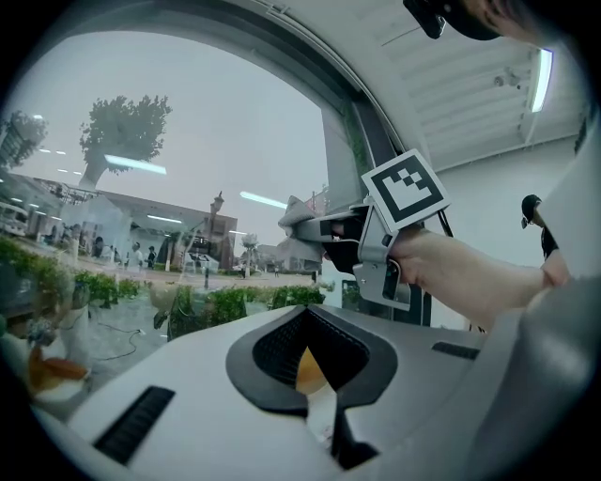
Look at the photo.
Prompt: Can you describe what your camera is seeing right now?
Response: You are next to a large window, with a pale gripper body in the foreground and someone's bare arm reaching in from the right to a metal and black device. Through the glass there are green hedges, trees, a street lamp, some people and buildings under a grey sky. The room has a white ceiling with a bright strip light, and a person in a dark cap is in the background on the right.

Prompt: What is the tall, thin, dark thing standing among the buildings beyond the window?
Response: A street lamp post

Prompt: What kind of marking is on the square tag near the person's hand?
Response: It has a black-and-white blocky pattern, like a fiducial marker, with a white border.

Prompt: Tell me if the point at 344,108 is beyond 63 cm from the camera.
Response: Yes

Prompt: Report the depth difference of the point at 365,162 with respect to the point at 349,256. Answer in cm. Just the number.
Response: 52.5

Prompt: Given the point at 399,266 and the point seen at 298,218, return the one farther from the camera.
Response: point seen at 298,218

